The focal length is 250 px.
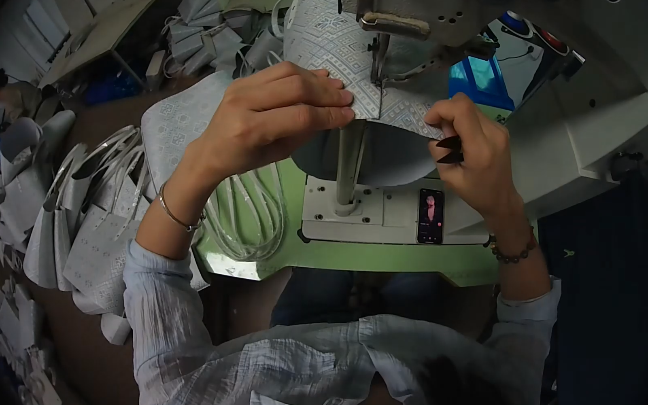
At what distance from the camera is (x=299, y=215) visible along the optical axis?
63.9 cm

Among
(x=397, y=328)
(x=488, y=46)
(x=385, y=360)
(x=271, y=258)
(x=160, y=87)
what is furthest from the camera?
(x=160, y=87)

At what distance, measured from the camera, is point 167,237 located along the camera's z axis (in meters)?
0.243

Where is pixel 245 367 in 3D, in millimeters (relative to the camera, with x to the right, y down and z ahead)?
(-85, 177, 215)

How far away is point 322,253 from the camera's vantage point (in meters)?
0.618

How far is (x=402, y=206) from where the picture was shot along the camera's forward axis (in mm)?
636

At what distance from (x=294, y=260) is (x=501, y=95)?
36.58 inches

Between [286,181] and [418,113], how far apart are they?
51.0 cm

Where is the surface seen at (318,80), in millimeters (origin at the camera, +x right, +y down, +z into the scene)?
(-5, -91, 171)

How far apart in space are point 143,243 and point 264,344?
18.9 centimetres

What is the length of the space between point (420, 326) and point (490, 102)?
2.561 ft

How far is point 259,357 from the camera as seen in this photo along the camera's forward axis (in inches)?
9.04

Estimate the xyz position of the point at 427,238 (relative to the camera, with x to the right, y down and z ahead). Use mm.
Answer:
(267, 95, 604)

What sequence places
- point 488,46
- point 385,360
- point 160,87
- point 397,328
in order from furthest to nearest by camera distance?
point 160,87
point 397,328
point 385,360
point 488,46

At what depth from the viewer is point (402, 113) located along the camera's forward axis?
0.189m

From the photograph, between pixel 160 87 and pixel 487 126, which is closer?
pixel 487 126

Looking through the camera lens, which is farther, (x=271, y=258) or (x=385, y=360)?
(x=271, y=258)

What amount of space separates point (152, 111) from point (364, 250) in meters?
0.705

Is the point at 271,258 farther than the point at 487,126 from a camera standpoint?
Yes

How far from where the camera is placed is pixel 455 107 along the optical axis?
0.495 feet

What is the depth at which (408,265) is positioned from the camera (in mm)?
606

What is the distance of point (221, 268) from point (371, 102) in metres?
0.602

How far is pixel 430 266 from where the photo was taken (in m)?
0.601
